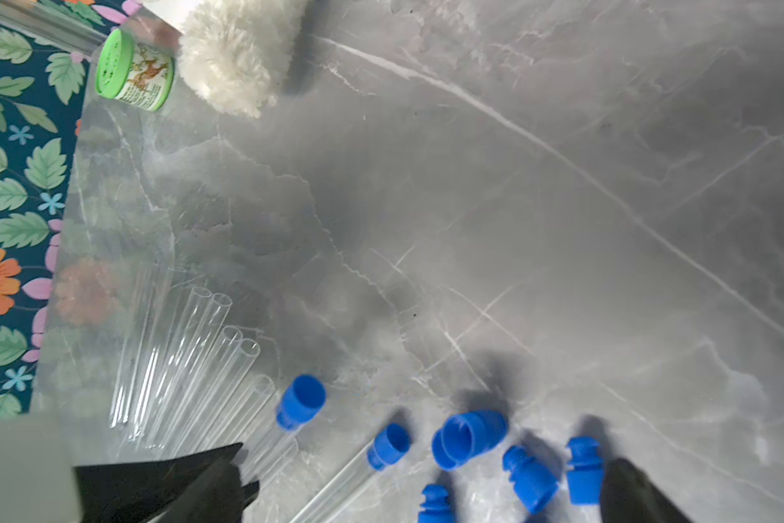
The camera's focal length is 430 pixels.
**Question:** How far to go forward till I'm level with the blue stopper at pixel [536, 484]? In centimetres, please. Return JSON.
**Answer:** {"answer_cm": 4.6}

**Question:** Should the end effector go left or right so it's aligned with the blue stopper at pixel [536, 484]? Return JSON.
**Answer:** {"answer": "right"}

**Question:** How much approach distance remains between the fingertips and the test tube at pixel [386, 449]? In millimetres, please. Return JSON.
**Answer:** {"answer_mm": 82}

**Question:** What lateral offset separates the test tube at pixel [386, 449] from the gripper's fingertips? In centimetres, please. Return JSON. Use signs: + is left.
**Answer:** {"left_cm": 1.2}

